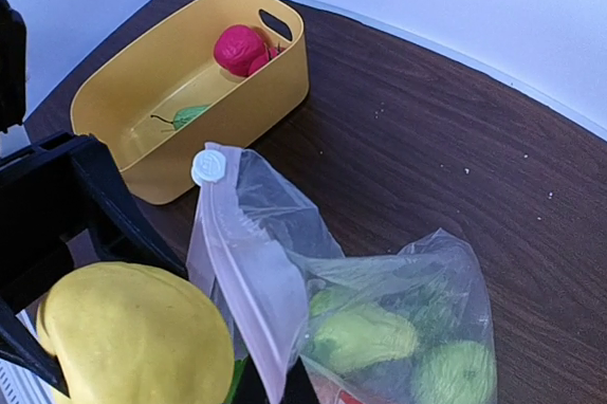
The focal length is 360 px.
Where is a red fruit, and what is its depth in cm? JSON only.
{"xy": [239, 44], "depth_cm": 49.1}
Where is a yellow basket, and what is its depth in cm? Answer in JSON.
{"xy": [166, 73], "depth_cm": 53.6}
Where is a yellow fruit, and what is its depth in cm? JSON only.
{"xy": [140, 343], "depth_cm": 9.0}
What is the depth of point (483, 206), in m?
0.357
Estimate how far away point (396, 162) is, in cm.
41.4
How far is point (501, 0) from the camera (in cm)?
36.4
